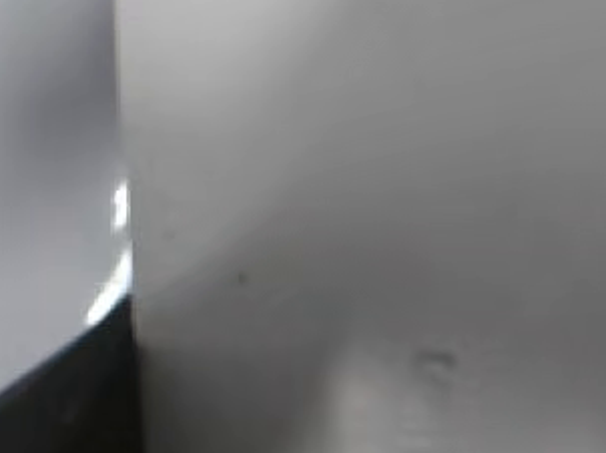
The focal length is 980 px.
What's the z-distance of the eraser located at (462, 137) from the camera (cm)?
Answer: 8.9
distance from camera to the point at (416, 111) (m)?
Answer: 0.089
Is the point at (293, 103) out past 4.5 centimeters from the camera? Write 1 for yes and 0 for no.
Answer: 1
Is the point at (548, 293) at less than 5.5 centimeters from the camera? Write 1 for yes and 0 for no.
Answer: 0
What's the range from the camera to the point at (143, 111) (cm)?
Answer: 9.4
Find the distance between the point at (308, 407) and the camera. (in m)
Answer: 0.101
